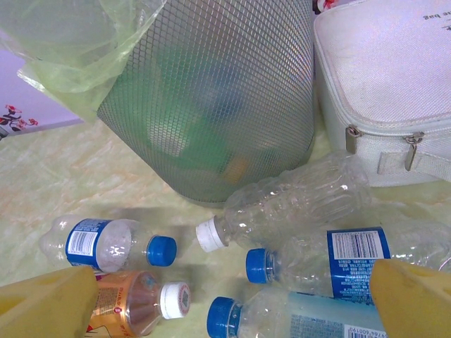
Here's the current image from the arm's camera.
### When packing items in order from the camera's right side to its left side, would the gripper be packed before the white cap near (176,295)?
Yes.

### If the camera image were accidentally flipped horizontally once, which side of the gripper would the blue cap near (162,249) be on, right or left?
Right.

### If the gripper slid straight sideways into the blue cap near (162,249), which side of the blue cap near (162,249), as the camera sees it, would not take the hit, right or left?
Left.

